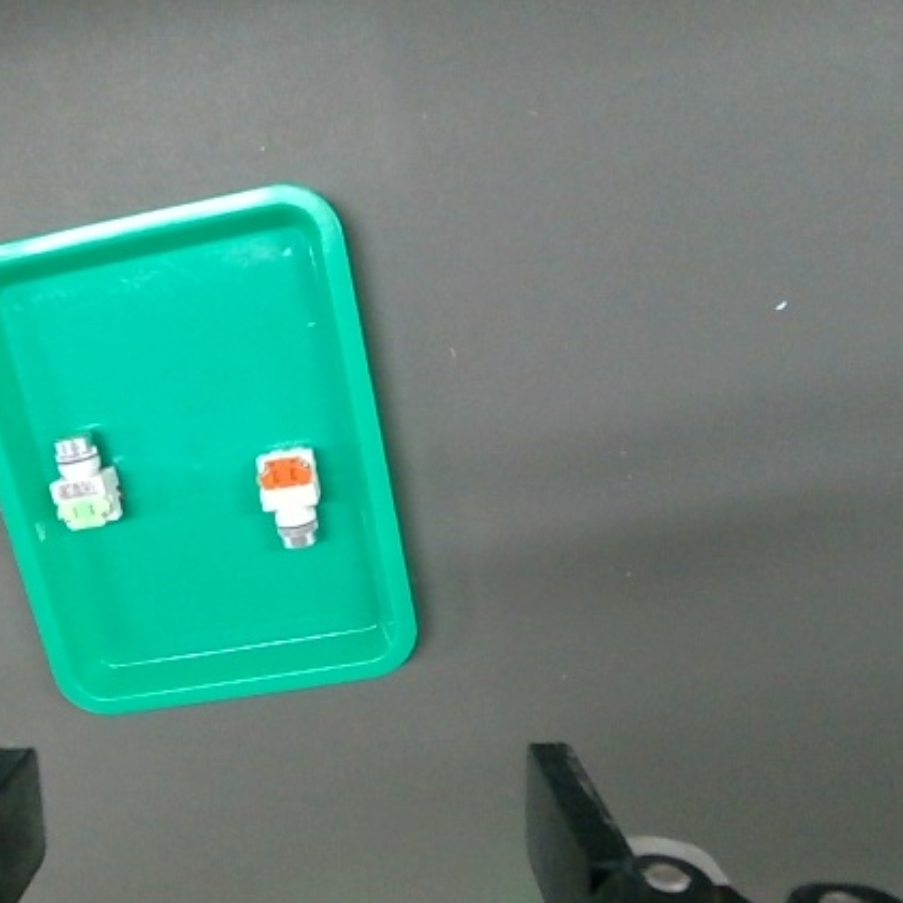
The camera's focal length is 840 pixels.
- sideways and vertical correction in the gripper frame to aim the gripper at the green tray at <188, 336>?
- Move 0.091m to the left and 0.127m up.
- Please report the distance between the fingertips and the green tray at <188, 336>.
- About 0.433m straight-line.
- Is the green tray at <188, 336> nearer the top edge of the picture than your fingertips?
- Yes.
